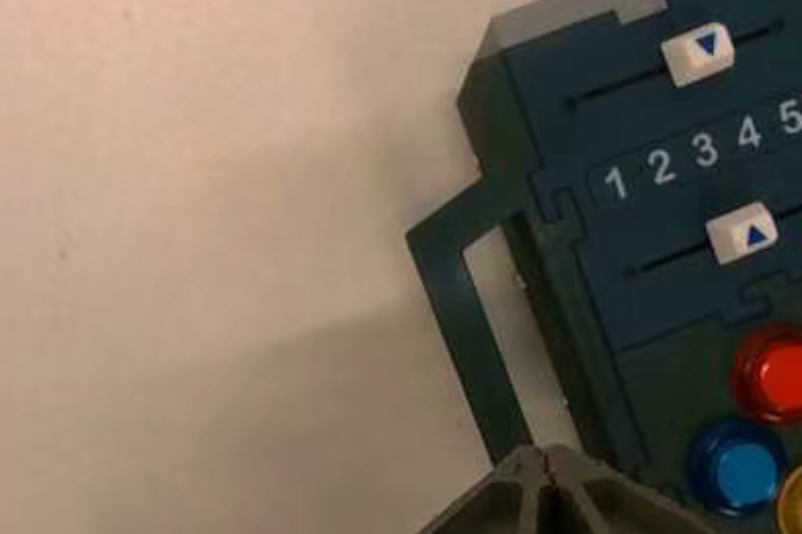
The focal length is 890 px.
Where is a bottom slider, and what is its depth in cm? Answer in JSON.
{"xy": [743, 233], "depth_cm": 26.6}
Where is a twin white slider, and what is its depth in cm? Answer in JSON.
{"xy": [698, 54], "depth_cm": 25.9}
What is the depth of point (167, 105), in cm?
34.4
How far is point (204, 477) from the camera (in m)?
0.358
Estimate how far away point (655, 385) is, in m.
0.283
